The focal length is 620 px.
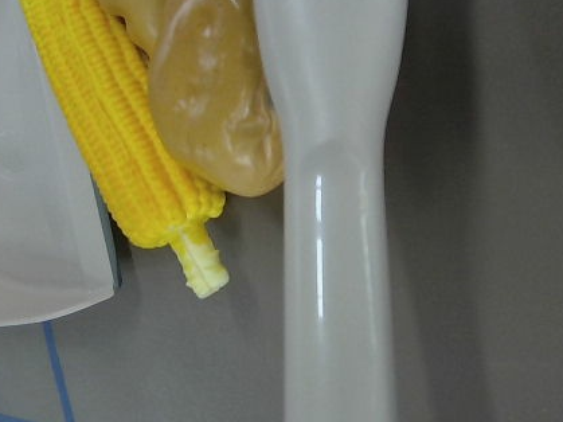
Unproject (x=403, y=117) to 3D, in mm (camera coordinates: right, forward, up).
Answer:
(47, 237, 36)

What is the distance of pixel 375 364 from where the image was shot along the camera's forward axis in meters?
0.14

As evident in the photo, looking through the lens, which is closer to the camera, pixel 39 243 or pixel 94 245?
pixel 94 245

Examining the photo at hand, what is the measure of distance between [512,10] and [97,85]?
17.3cm

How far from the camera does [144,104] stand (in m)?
0.27

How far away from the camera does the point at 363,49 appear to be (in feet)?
0.46

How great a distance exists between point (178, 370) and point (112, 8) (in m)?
0.19

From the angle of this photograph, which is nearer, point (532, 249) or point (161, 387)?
point (532, 249)

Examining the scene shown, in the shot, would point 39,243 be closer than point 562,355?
No

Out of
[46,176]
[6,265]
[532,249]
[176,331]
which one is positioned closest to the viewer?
[532,249]

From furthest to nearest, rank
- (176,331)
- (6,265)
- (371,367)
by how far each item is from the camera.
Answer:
1. (6,265)
2. (176,331)
3. (371,367)

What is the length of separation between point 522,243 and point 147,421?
0.25 metres

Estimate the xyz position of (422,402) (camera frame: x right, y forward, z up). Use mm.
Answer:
(58, 261, -79)

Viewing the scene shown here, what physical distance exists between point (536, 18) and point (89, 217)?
259 mm

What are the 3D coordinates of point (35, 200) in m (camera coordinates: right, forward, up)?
(-0.154, 0.390, 0.006)

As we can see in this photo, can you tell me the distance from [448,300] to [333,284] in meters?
0.12

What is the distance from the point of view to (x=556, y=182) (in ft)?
0.69

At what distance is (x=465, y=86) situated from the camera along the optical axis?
0.22 metres

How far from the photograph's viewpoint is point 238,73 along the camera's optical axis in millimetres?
219

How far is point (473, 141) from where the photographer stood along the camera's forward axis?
0.734 ft

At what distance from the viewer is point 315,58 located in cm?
14.0

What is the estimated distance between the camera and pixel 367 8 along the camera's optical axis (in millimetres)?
141

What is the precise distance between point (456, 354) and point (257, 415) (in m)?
0.12
